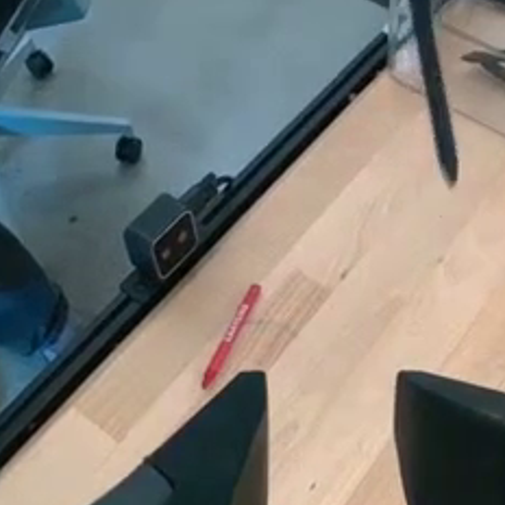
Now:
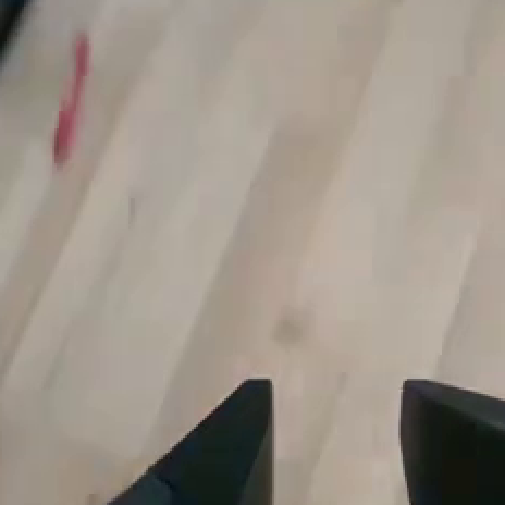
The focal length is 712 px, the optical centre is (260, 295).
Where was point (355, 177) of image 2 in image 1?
hidden
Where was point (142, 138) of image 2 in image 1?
[284, 389]
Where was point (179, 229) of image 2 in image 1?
[295, 485]
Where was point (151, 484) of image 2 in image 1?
on the gripper
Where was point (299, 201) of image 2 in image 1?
hidden
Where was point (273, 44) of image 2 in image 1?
[421, 338]
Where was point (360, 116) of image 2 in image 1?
hidden
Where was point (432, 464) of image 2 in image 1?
on the gripper
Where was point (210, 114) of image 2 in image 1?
[350, 385]
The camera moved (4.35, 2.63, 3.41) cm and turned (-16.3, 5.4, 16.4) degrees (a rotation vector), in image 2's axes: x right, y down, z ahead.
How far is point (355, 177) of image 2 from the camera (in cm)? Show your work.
In image 1: hidden, so can't triangulate
Depth by eye ~ 44.0 cm
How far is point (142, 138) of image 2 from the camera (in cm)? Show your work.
In image 1: (284, 389)
Lens distortion: small
Without the rotation = (284, 389) rotated by (16.3, -5.4, -16.4) degrees = (214, 187)
Shift in x = 214 - 142 = 72 px
Pixels from centre = 214 - 260 = -46 px
Depth = (focal length * move right - pixels from centre * move ahead) / shift = (712 * 4.35 - (-46) * 3.41) / 72 = (3097.2 - (-156.86)) / 72 = 3254.06 / 72 = 45.2 cm
